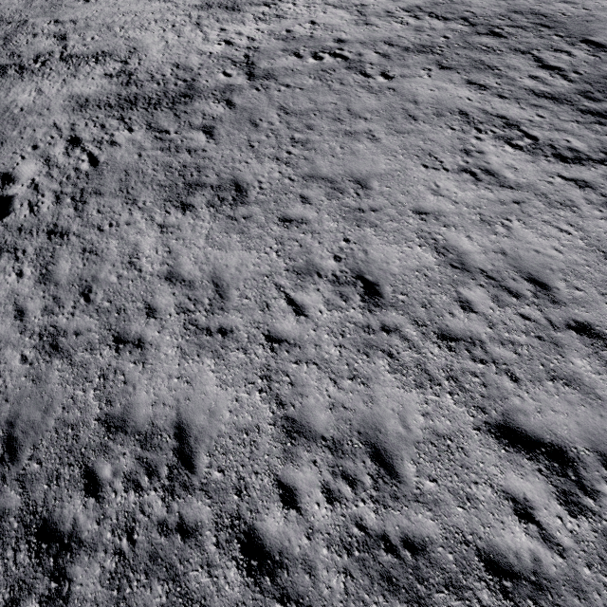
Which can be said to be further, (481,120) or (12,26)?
(12,26)

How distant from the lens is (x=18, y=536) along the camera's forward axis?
19.5 feet

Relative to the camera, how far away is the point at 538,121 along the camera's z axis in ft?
35.0

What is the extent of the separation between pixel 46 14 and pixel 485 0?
101ft

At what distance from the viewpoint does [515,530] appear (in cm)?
515

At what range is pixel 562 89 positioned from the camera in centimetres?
1144

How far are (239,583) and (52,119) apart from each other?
20158mm

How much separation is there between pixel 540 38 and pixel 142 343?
20.3 meters

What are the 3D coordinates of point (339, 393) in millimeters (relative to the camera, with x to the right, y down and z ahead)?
(784, 1975, 6688)

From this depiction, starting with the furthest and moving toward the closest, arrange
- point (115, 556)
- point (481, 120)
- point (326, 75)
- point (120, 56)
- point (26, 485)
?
point (120, 56)
point (326, 75)
point (481, 120)
point (26, 485)
point (115, 556)

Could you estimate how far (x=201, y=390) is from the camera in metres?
7.08

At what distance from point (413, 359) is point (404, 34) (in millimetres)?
17079

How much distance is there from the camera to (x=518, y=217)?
8656mm

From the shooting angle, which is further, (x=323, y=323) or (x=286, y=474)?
(x=323, y=323)

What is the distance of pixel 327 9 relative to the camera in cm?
1792

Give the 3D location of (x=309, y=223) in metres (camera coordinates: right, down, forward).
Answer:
(0.19, -2.49, 9.45)

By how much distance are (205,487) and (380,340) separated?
15.9 feet

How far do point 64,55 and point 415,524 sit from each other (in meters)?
28.9

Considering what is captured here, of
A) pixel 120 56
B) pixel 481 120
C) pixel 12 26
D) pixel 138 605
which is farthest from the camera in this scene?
pixel 12 26

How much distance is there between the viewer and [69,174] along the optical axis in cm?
1225

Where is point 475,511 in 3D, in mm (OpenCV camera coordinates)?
(3031, 3665, 5344)

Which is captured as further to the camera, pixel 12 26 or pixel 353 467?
pixel 12 26

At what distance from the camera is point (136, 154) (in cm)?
1248
